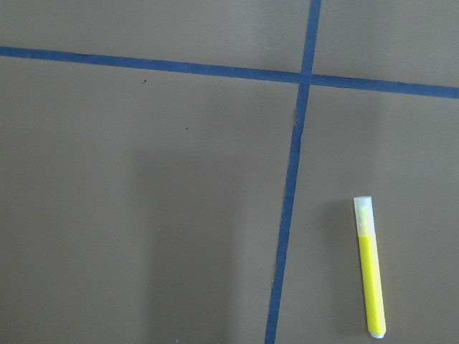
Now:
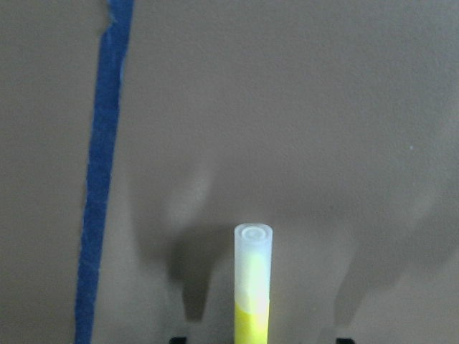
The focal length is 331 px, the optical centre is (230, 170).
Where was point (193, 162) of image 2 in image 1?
[331, 171]
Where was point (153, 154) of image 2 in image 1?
[314, 170]
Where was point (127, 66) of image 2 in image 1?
[303, 136]
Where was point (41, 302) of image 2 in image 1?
[259, 254]
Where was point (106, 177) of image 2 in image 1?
[294, 182]
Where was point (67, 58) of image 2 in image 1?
[280, 136]
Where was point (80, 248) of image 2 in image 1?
[281, 219]
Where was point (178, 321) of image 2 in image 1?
[330, 257]
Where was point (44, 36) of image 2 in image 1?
[272, 129]
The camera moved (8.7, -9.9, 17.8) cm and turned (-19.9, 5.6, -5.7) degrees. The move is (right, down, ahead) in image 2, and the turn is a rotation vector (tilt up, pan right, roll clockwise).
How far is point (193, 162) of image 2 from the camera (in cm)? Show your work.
Match in image 1: (331, 171)
Lens distortion: small
Without the rotation = (331, 171) rotated by (19.9, -5.6, 5.7) degrees = (306, 62)
Disparity in x = 306 − 193 = 113 px
Pixels from centre = 306 − 230 = 76 px
Depth = (focal length × move right − pixels from centre × move ahead) / disparity = (331 × 8.7 − 76 × 17.8) / 113 = (2879.7 − 1352.8) / 113 = 1526.9 / 113 = 13.5 cm
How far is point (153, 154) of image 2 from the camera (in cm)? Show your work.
Match in image 1: (314, 170)
Lens distortion: small
Without the rotation = (314, 170) rotated by (19.9, -5.6, 5.7) degrees = (289, 59)
Disparity in x = 289 − 153 = 136 px
Pixels from centre = 289 − 230 = 59 px
Depth = (focal length × move right − pixels from centre × move ahead) / disparity = (331 × 8.7 − 59 × 17.8) / 136 = (2879.7 − 1050.2) / 136 = 1829.5 / 136 = 13.5 cm
